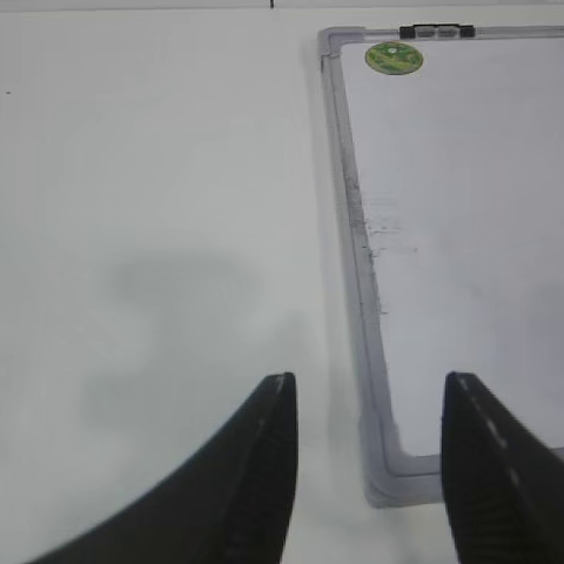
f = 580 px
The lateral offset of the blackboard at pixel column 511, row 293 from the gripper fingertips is ninety-six millimetres right.
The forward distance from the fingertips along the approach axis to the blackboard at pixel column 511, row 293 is two hundred forty-six millimetres.
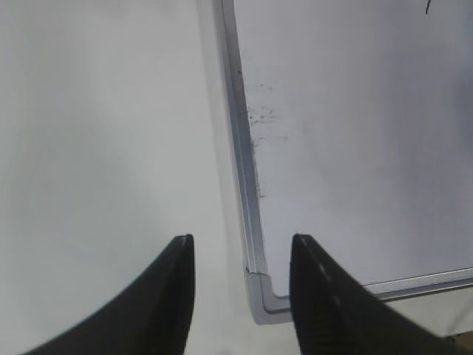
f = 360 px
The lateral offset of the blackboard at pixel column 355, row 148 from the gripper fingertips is one hundred six millimetres right.
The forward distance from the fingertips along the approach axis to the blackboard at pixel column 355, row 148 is two hundred twenty-two millimetres.
